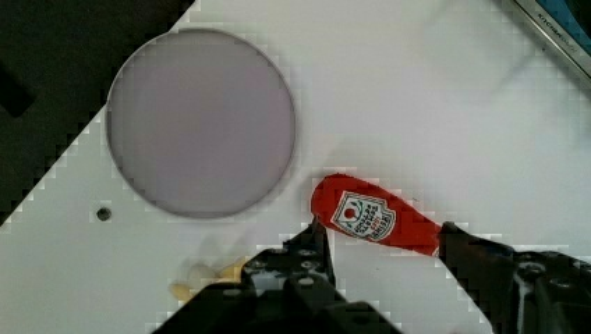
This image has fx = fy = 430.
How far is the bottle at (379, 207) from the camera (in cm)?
54.6
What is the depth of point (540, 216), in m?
0.59
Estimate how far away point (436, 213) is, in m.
0.58
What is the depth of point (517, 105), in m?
0.59
